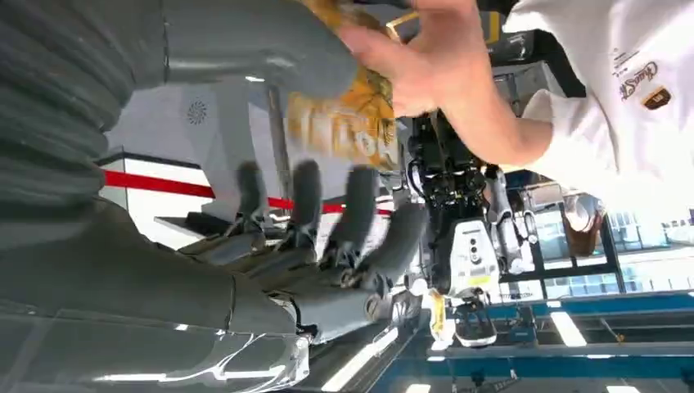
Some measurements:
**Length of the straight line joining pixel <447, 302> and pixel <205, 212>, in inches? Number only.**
51.8

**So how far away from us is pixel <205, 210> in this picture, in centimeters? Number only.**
130.1

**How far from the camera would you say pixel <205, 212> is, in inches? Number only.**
51.1

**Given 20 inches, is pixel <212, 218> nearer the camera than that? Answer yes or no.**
no

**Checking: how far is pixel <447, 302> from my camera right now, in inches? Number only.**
74.8

